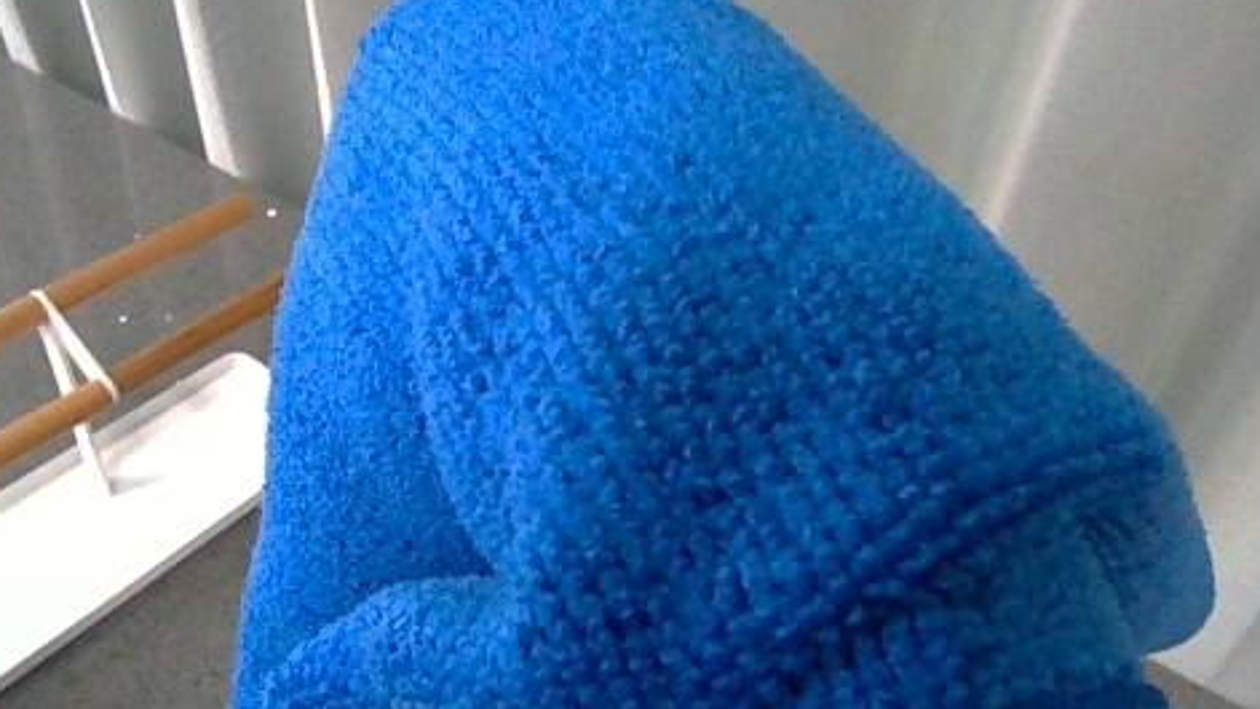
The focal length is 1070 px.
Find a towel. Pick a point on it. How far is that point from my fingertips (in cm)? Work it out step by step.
Where the fingertips would meet: at (603, 622), depth ≈ 10.0 cm
Towel: at (731, 504), depth ≈ 6.6 cm
Forward = object depth - fingertip depth = 6.6 - 10.0 = -3.4 cm
Right of the fingertips ≈ 0.5 cm
Down from the fingertips ≈ -1.5 cm
Total distance = sqrt(forward^2 + right^2 + down^2) = sqrt((-3.4)^2 + 0.5^2 + (-1.5)^2) = 3.7 cm
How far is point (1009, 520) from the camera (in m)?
0.06
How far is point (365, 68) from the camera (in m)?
0.10
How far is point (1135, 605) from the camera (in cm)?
7.7
